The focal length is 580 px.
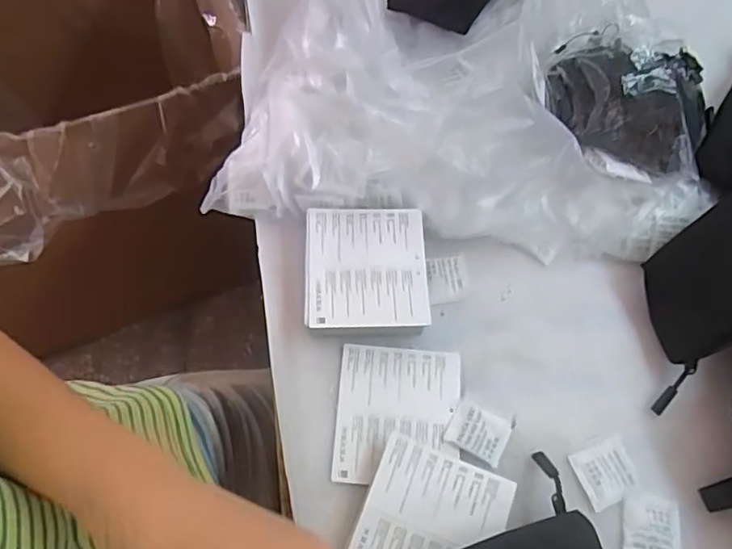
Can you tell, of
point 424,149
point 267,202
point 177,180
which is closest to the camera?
point 424,149

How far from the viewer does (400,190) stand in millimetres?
452

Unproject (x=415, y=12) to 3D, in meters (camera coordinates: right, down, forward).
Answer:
(0.048, -0.251, 0.552)

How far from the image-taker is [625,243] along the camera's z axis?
1.550 ft

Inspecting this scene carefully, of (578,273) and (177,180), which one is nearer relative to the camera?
(578,273)

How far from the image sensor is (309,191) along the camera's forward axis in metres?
0.452

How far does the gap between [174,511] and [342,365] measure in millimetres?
206

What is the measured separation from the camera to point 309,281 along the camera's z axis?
0.441 metres

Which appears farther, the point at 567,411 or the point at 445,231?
the point at 445,231

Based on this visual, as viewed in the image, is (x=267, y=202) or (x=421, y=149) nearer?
(x=421, y=149)

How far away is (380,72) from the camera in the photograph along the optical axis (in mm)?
455

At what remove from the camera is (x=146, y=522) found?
0.238m

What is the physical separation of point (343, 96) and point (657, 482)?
1.224 feet

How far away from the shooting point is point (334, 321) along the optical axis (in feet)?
1.380

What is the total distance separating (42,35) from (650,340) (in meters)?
1.154

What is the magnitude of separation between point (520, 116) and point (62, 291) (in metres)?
1.069

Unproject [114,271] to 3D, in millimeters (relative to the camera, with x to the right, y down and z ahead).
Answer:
(-508, -6, 1162)

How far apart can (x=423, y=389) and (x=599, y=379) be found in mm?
136

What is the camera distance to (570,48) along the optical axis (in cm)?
51.5

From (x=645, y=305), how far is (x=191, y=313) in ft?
3.588

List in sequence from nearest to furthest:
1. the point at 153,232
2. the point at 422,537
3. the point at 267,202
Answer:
the point at 422,537
the point at 267,202
the point at 153,232

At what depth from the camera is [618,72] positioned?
1.543ft

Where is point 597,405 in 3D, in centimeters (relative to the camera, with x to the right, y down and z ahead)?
(17.3, 9.8, 43.1)
